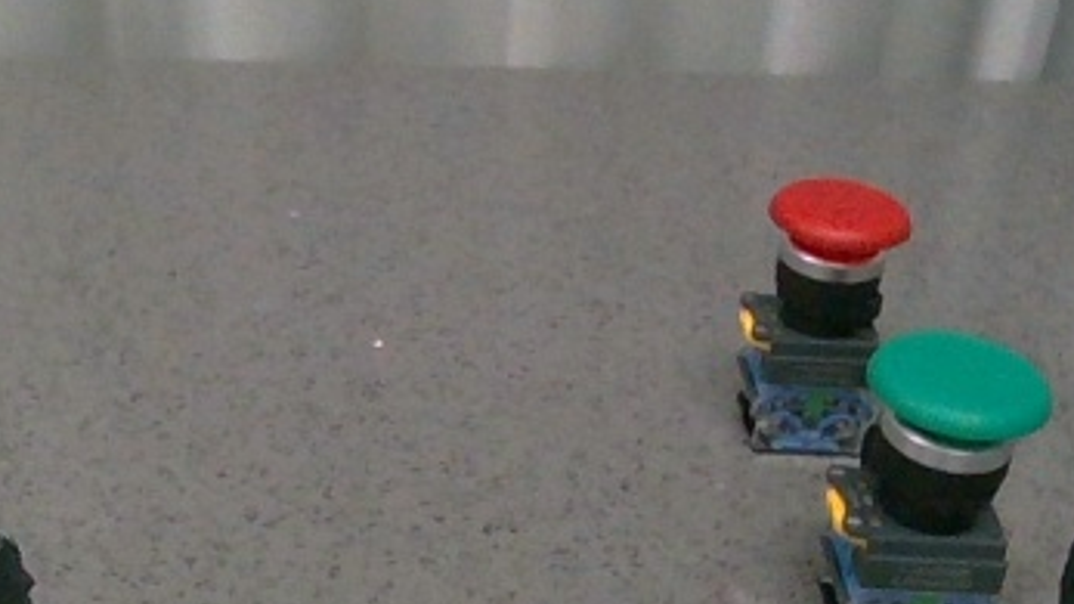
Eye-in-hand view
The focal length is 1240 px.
- Using screen coordinates where y increases downward, is the dy needed to move a cursor from the green button @ x=967, y=388 to the red button @ x=837, y=218 negative or positive? Format: JSON
- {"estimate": "negative"}
- With a gradient filter shading the lower part of the frame, which of the green button @ x=967, y=388 or the red button @ x=837, y=218 receives heavier shading? Format: JSON
- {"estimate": "the green button"}
- Is the green button @ x=967, y=388 most distant from the right or left edge of the photo? Format: JSON
- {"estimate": "left"}
- Does hugging the right side of the frame give more or less clearance from the red button @ x=837, y=218 than hugging the left side? Format: JSON
- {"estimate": "less"}
